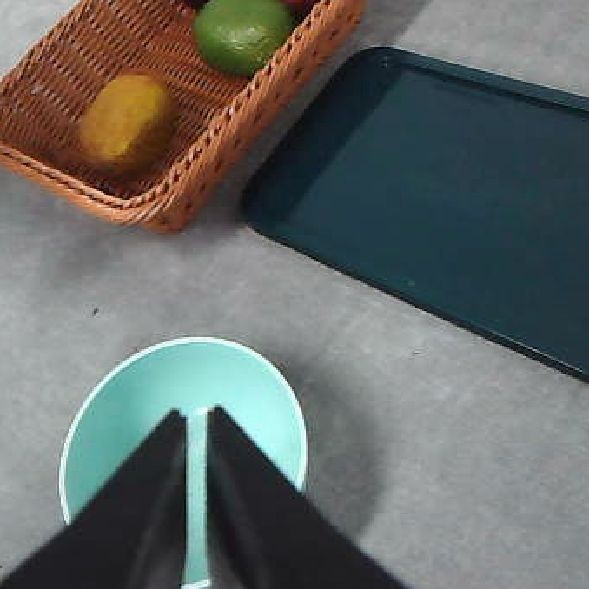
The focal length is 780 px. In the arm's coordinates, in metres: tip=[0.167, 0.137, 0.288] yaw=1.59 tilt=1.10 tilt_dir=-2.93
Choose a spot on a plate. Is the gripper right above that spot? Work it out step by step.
Plate: at (492, 204)
Where the gripper would land: below the image
Gap right in the image: about 0.084 m
Gap up in the image: about 0.245 m
Image right, in the arm's axes = (cos(yaw), sin(yaw)) = (cos(1.59), sin(1.59)) = (-0.019, 1.000)
Image up, in the arm's axes = (-sin(yaw), cos(yaw)) = (-1.000, -0.019)
Move = gap right * image right + gap up * image up = 0.084 * (-0.019, 1.000) + 0.245 * (-1.000, -0.019) = (-0.247, 0.079) m
New position = tip + move = (0.167, 0.137) + (-0.247, 0.079) = (-0.080, 0.216) m
Length of the move = sqrt((-0.247)^2 + 0.079^2) = 0.259 m
Lined up (within 0.02 m)? 0.259 >= 0.02, so no
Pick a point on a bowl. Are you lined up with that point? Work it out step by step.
Bowl: at (179, 376)
Where the gripper would land: below the image
Gap right in the image: about -0.090 m
Gap up in the image: about 0.151 m
Image right, in the arm's axes = (cos(yaw), sin(yaw)) = (cos(1.59), sin(1.59)) = (-0.019, 1.000)
Image up, in the arm's axes = (-sin(yaw), cos(yaw)) = (-1.000, -0.019)
Move = gap right * image right + gap up * image up = -0.090 * (-0.019, 1.000) + 0.151 * (-1.000, -0.019) = (-0.149, -0.093) m
New position = tip + move = (0.167, 0.137) + (-0.149, -0.093) = (0.018, 0.044) m
Length of the move = sqrt((-0.149)^2 + (-0.093)^2) = 0.176 m
Lined up (within 0.02 m)? 0.176 >= 0.02, so no
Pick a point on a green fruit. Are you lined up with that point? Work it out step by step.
Green fruit: at (244, 30)
Where the gripper would land: below the image
Gap right in the image: about -0.036 m
Gap up in the image: about 0.378 m
Image right, in the arm's axes = (cos(yaw), sin(yaw)) = (cos(1.59), sin(1.59)) = (-0.019, 1.000)
Image up, in the arm's axes = (-sin(yaw), cos(yaw)) = (-1.000, -0.019)
Move = gap right * image right + gap up * image up = -0.036 * (-0.019, 1.000) + 0.378 * (-1.000, -0.019) = (-0.377, -0.043) m
New position = tip + move = (0.167, 0.137) + (-0.377, -0.043) = (-0.210, 0.094) m
Length of the move = sqrt((-0.377)^2 + (-0.043)^2) = 0.379 m
Lined up (within 0.02 m)? 0.379 >= 0.02, so no
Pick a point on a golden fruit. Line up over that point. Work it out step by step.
Golden fruit: at (129, 120)
Where the gripper would land: below the image
Gap right in the image: about -0.117 m
Gap up in the image: about 0.328 m
Image right, in the arm's axes = (cos(yaw), sin(yaw)) = (cos(1.59), sin(1.59)) = (-0.019, 1.000)
Image up, in the arm's axes = (-sin(yaw), cos(yaw)) = (-1.000, -0.019)
Move = gap right * image right + gap up * image up = -0.117 * (-0.019, 1.000) + 0.328 * (-1.000, -0.019) = (-0.326, -0.123) m
New position = tip + move = (0.167, 0.137) + (-0.326, -0.123) = (-0.159, 0.014) m
Length of the move = sqrt((-0.326)^2 + (-0.123)^2) = 0.348 m
Lined up before the move (within 0.02 m)? 0.348 >= 0.02, so no
